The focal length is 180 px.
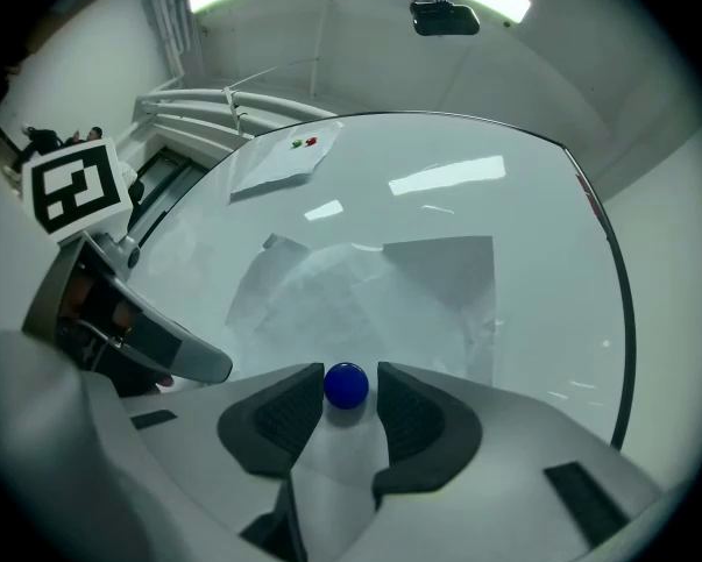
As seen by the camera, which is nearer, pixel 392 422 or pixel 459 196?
pixel 392 422

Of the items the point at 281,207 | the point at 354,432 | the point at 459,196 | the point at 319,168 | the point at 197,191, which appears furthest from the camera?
the point at 197,191

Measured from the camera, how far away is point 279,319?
140mm

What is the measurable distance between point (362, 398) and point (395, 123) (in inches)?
19.89

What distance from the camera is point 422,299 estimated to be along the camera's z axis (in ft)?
0.39

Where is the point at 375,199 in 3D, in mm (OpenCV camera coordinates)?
(28, -94, 191)

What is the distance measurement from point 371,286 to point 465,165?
226 mm

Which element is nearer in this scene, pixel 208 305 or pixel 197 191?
pixel 208 305

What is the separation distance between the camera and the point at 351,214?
18.6 cm

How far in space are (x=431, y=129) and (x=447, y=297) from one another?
1.222ft

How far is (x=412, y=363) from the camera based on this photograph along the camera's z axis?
0.339 feet

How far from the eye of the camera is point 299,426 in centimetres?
7.4

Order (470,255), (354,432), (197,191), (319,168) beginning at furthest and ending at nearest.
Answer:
(197,191)
(319,168)
(470,255)
(354,432)

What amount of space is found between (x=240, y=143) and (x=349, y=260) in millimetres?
1953

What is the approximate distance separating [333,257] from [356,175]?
0.15m

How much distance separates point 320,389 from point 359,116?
642mm

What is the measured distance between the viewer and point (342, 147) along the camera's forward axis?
11.65 inches

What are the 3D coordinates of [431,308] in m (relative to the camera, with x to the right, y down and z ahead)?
(0.056, 0.020, 0.116)

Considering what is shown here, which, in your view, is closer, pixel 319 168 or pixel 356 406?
pixel 356 406

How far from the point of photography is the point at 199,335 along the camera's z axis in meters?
0.15

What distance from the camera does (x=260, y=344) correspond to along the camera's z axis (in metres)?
0.13

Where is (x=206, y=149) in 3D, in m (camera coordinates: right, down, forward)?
(-1.551, -1.398, 1.287)

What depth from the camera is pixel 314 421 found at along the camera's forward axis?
89mm
